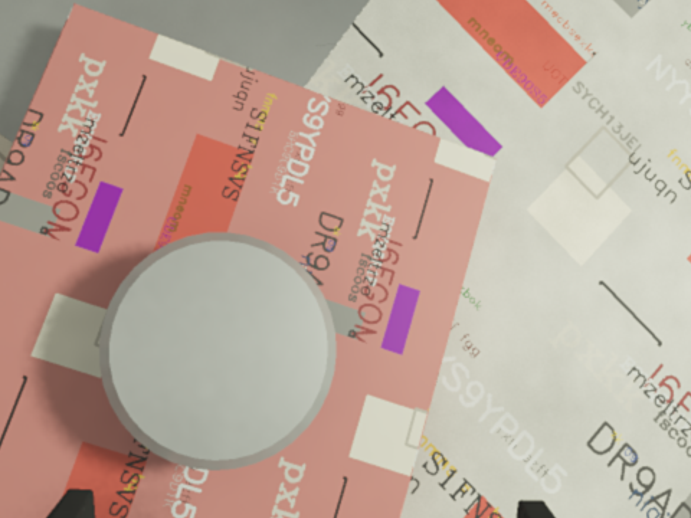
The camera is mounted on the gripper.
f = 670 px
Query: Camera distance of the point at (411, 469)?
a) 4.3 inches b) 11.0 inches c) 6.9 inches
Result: b)
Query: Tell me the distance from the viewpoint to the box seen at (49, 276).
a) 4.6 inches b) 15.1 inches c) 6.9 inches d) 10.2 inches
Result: d)
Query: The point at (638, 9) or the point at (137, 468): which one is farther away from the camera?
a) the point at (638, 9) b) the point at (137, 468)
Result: a)
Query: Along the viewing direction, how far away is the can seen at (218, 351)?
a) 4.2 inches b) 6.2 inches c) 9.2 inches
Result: c)
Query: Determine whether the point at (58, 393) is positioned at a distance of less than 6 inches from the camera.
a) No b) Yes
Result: a)
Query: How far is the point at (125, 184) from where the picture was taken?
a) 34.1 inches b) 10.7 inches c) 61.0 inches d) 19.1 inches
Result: b)
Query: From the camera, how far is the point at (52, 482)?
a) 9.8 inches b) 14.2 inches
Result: a)
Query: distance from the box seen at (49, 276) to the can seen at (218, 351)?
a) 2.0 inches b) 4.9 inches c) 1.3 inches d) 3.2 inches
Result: d)
